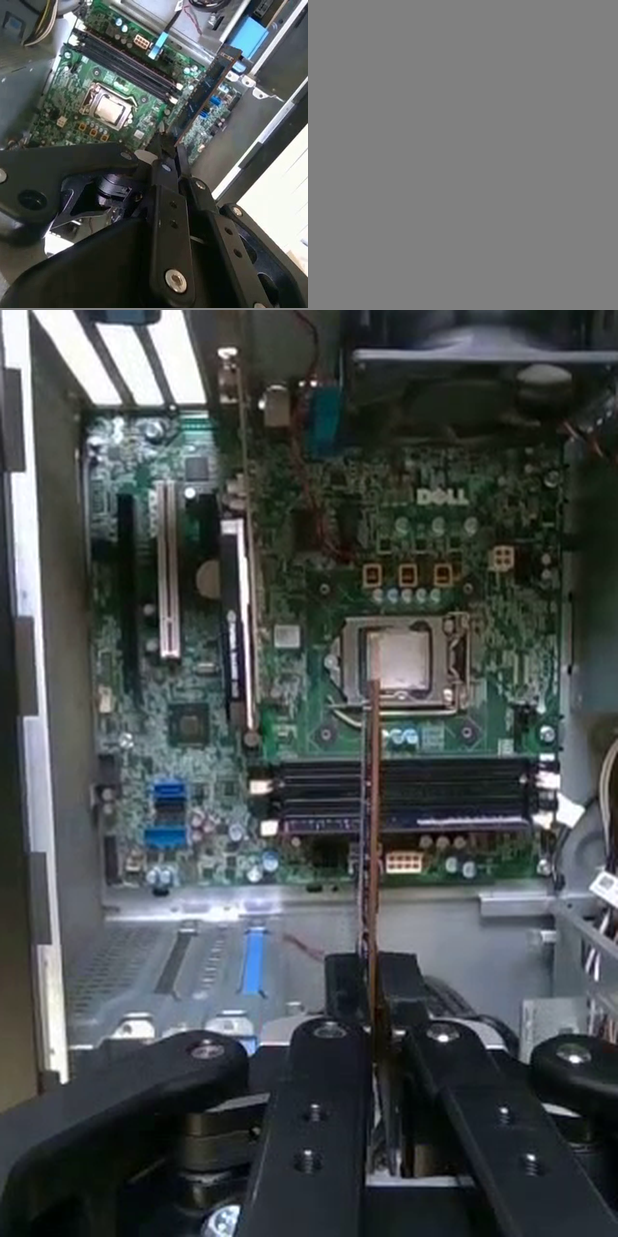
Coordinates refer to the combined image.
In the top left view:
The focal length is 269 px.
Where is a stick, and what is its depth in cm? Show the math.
Pixel: (203, 95)
Edge pixels: (172, 133), (234, 47)
Size in pixels = sqrt((234 - 172)^2 + (133 - 47)^2) = 106 px
Actual size ≈ 5.8 cm
Depth = focal length * actual size / size in pixels = 269 * 5.8 / 106 = 14.7 cm
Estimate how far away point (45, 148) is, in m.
0.088
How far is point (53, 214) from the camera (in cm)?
6.8
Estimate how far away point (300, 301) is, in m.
0.079
